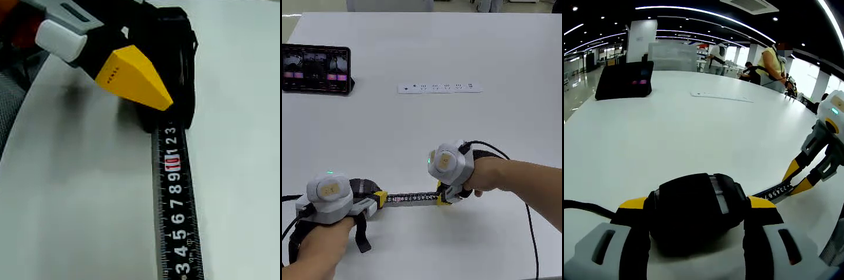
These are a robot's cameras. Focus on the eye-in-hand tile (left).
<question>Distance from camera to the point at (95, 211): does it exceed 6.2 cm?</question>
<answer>Yes</answer>
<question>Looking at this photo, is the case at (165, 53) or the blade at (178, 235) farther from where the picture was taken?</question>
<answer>case</answer>
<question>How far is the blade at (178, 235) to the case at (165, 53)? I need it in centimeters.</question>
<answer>11.9</answer>
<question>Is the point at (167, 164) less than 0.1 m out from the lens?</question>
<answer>No</answer>
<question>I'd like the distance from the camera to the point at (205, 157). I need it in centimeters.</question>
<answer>16.0</answer>
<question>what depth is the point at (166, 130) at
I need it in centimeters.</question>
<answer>16.2</answer>
